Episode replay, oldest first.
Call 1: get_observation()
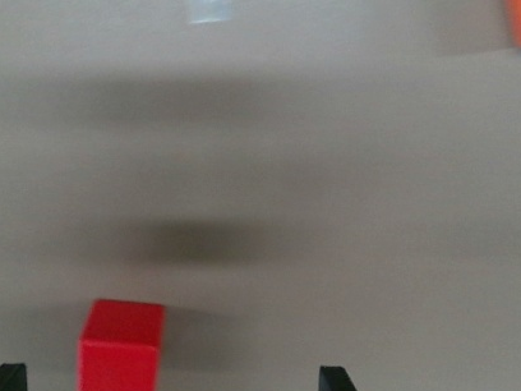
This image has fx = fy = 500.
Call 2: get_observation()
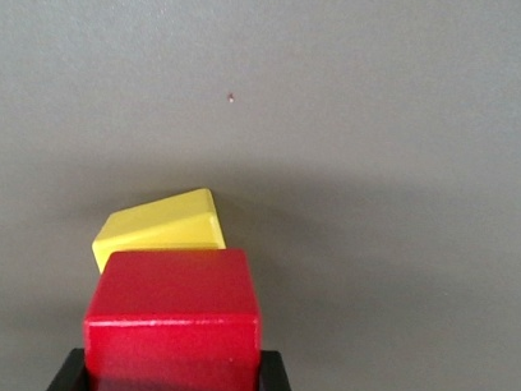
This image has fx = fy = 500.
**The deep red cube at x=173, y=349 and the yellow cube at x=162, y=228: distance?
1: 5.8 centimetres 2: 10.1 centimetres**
1

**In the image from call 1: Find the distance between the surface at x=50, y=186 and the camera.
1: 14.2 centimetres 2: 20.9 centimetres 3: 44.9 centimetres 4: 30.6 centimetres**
4

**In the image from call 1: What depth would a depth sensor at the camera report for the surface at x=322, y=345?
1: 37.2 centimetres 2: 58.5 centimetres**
1

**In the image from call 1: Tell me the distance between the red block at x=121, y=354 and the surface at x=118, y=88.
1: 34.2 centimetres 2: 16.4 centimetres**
2

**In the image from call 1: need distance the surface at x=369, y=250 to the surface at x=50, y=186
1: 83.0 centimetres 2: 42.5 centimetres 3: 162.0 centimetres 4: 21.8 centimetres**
4

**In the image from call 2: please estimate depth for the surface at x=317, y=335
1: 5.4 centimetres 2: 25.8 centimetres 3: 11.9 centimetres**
2

